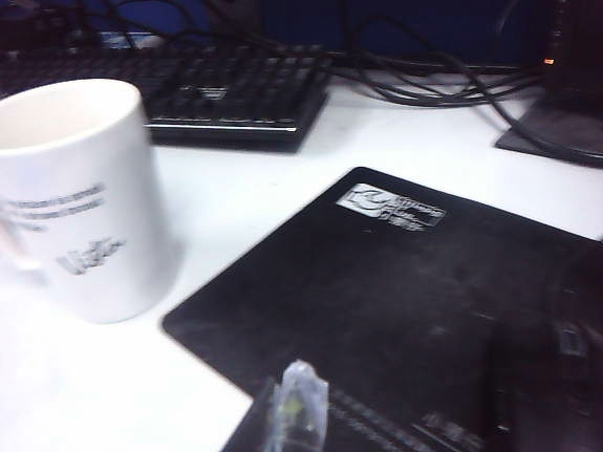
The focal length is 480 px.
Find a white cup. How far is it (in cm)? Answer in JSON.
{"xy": [74, 211], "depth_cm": 23.0}
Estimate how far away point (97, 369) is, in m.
0.256
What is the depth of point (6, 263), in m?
0.329
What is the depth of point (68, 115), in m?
0.272
